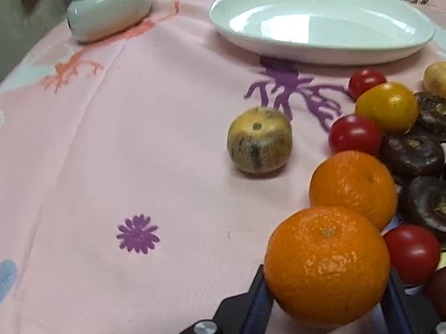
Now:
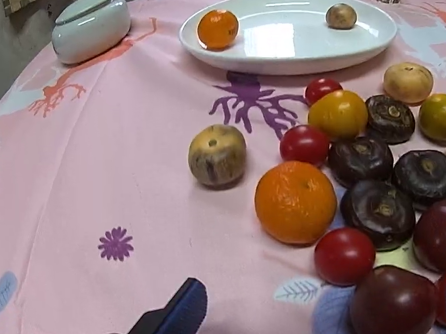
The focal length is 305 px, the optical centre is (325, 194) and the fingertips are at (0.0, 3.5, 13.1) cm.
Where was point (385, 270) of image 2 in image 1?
out of view
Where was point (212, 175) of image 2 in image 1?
[256, 161]
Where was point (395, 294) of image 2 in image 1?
out of view
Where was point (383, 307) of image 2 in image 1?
out of view
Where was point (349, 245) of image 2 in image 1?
[415, 244]
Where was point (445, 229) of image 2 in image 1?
out of view
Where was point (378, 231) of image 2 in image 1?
[440, 230]
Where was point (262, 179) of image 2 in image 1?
[318, 168]
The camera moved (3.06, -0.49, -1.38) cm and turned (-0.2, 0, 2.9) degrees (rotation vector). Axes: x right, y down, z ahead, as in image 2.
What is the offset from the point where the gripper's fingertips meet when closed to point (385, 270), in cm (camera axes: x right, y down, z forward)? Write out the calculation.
Match in image 1: out of view, so can't triangulate
Depth by eye ~ 13.0 cm
Right of the camera ~ 2.7 cm
Down from the camera ~ 3.4 cm
From the fingertips = (right, down, depth) - fingertips = (2.7, 3.4, 13.0) - (0.0, 3.5, 13.1) = (2.7, -0.1, -0.1) cm
Between the fingers? maybe
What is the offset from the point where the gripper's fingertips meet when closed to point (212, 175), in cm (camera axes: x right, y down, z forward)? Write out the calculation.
Match in image 1: (256, 161)
Lens distortion: too large to triangulate
Depth by eye ~ 17.5 cm
Right of the camera ~ -6.9 cm
Down from the camera ~ -1.2 cm
From the fingertips = (right, down, depth) - fingertips = (-6.9, -1.2, 17.5) - (0.0, 3.5, 13.1) = (-6.9, -4.7, 4.4) cm
Between the fingers? no
